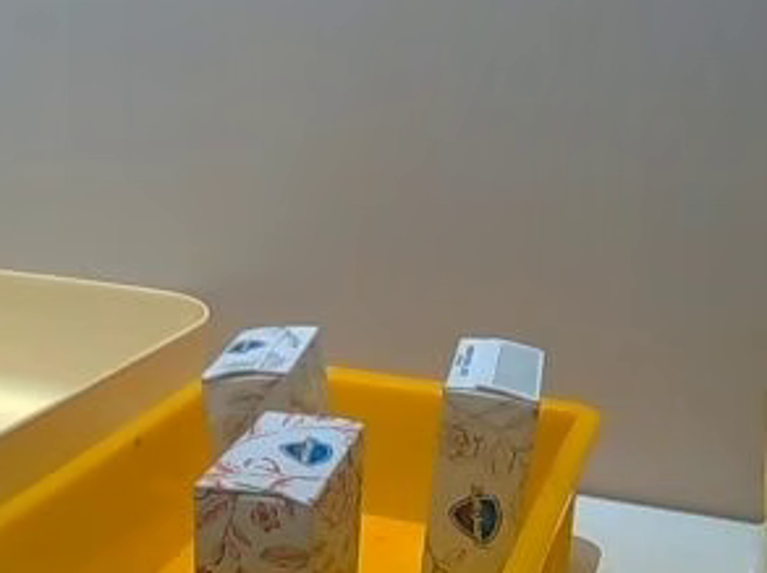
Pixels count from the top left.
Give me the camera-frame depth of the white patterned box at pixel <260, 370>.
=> Looking through the camera, the white patterned box at pixel <260, 370> is about 380 millimetres away.
